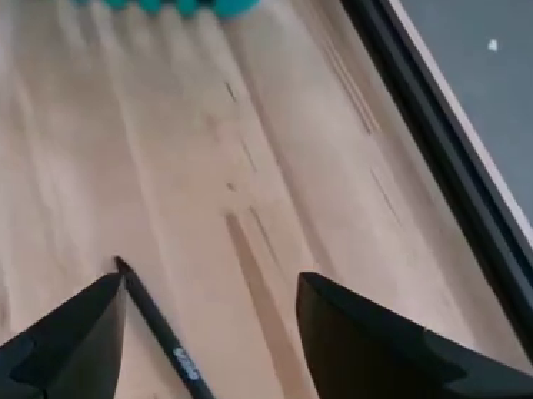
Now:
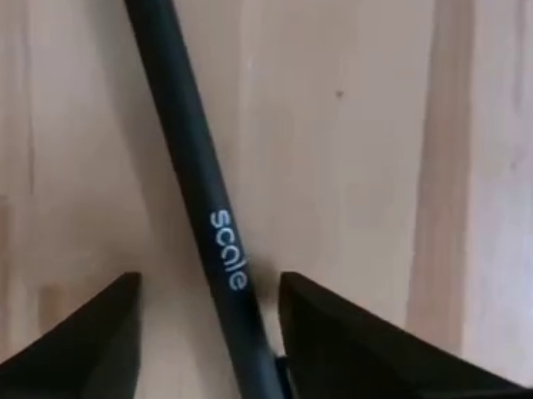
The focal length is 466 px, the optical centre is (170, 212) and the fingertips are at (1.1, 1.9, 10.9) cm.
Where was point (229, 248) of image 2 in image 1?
[186, 363]
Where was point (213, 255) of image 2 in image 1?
[179, 366]
